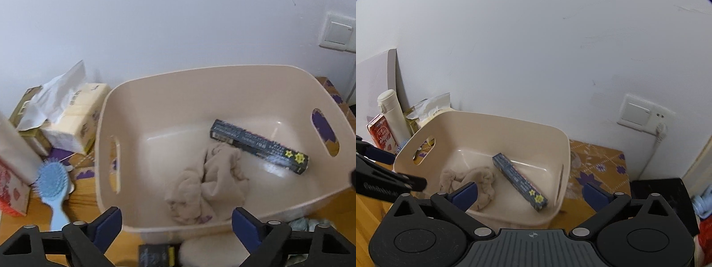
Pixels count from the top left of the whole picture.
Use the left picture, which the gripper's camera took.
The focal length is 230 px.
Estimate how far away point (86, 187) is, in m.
0.351
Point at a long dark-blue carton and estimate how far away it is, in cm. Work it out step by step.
Pixel: (259, 147)
Edge pixels: (255, 156), (263, 136)
Apparent span = √((263 − 255)² + (156 − 136)²) = 22 px
Physical span ≈ 3.2 cm
Distance from the camera = focal length × physical span ÷ apparent span = 230 × 3.2 ÷ 22 = 33.5 cm
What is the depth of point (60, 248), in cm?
8.2
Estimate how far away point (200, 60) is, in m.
0.410
